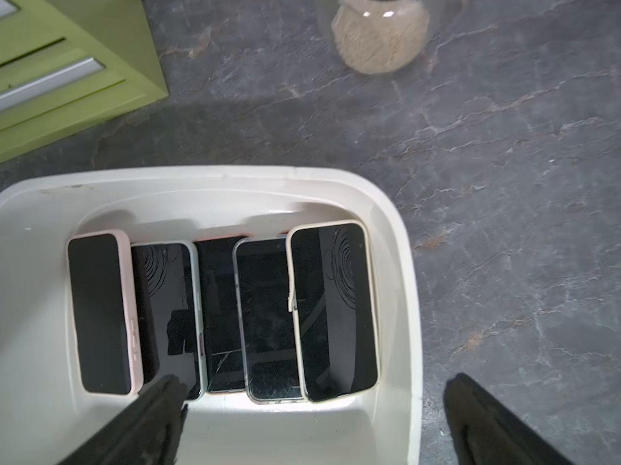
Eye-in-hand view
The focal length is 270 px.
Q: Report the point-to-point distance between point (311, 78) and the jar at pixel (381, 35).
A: About 0.091 meters.
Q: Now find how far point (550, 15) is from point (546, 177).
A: About 0.143 meters.
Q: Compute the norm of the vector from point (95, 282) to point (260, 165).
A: About 0.194 meters.
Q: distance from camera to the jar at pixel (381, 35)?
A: About 0.204 meters.
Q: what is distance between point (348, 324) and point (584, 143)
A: About 0.275 meters.
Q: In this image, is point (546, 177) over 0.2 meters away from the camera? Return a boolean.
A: True
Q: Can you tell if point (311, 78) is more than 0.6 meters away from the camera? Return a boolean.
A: False
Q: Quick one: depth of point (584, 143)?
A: About 0.254 meters.
